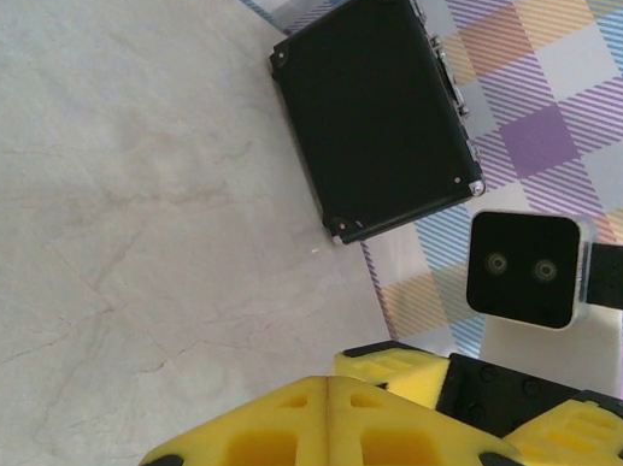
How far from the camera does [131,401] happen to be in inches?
12.05

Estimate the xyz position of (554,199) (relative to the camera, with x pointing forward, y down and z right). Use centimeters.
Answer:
(67.5, -4.9, 35.5)

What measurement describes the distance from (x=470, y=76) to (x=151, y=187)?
0.559 metres

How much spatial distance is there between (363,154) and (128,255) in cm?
35.0

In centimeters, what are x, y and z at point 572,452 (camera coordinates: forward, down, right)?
(10.3, 4.8, 5.8)

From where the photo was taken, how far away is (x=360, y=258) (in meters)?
0.724

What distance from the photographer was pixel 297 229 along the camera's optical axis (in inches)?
22.80

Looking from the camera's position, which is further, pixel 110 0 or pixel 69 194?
pixel 110 0

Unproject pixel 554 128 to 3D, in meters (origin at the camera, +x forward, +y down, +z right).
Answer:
(0.677, -0.154, 0.357)

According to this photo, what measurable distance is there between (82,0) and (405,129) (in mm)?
364

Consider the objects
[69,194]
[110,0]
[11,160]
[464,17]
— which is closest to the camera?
[11,160]

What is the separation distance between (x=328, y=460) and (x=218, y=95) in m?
0.516

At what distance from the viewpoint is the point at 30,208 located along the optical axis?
292mm

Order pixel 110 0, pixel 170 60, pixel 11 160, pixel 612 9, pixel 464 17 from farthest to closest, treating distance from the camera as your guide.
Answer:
pixel 464 17 → pixel 612 9 → pixel 170 60 → pixel 110 0 → pixel 11 160

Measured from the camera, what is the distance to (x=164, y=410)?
0.325 meters

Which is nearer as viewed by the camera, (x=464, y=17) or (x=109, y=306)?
(x=109, y=306)

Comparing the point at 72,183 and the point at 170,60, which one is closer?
the point at 72,183

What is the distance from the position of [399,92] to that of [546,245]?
448 millimetres

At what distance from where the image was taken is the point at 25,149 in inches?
11.94

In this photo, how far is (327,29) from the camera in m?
0.620

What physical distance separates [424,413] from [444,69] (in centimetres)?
58.8

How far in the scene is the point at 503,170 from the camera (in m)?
0.709

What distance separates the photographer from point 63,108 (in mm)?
339
